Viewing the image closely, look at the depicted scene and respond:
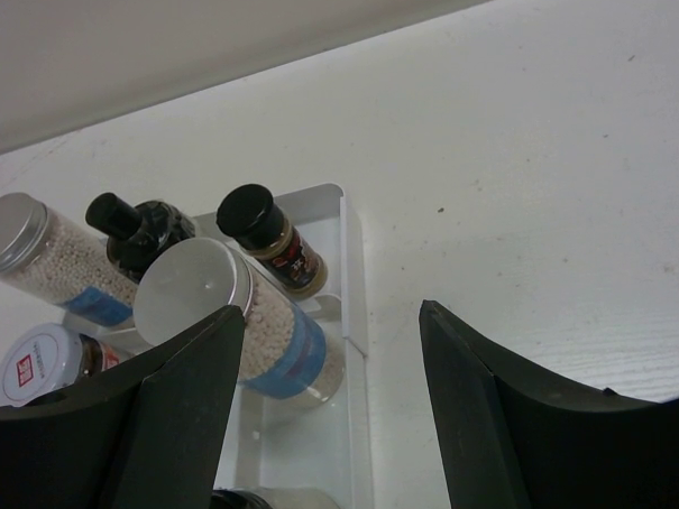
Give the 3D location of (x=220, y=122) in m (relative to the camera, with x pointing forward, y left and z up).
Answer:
(0.527, 0.142, 0.157)

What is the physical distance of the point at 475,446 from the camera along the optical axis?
87 millimetres

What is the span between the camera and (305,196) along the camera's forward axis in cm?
37.3

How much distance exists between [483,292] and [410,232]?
7.9cm

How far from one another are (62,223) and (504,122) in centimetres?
36.0

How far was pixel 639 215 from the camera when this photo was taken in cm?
30.7

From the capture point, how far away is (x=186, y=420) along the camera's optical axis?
0.098 meters

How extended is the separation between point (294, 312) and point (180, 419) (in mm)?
160

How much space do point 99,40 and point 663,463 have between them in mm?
679

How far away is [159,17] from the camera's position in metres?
0.529

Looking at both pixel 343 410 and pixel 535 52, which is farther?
pixel 535 52

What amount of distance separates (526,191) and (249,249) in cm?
21.9

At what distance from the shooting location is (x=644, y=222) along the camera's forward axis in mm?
303

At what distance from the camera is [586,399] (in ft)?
0.215

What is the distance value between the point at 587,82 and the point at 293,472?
39.5cm

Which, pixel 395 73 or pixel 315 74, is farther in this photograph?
pixel 315 74

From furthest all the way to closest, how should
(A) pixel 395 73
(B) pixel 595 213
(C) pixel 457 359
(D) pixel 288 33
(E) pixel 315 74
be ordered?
(D) pixel 288 33 → (E) pixel 315 74 → (A) pixel 395 73 → (B) pixel 595 213 → (C) pixel 457 359

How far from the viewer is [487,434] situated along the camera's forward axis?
3.11 inches

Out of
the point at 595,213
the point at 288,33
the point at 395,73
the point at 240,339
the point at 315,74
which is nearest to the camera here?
the point at 240,339

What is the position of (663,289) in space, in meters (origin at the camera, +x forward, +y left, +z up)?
(0.278, -0.209, -0.023)

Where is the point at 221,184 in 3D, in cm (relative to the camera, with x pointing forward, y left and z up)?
(47.0, 12.5, 7.4)

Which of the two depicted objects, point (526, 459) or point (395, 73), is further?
point (395, 73)

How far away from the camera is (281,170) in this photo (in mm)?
450
